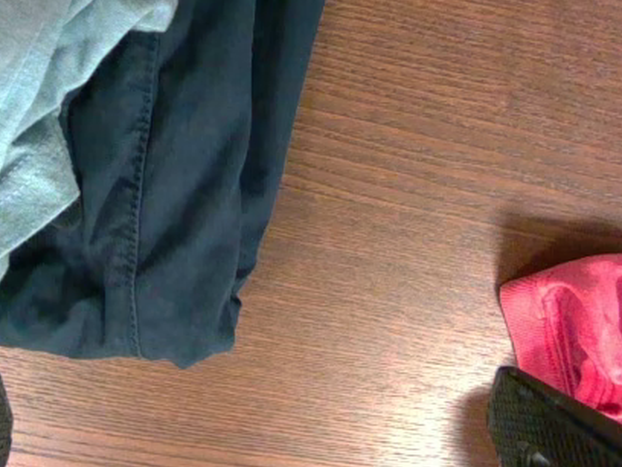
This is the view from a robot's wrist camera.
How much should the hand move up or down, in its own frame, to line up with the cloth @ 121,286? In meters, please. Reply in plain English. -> Go 0.030 m down.
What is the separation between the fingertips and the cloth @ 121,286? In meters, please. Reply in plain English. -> Around 0.101 m, I'd say.
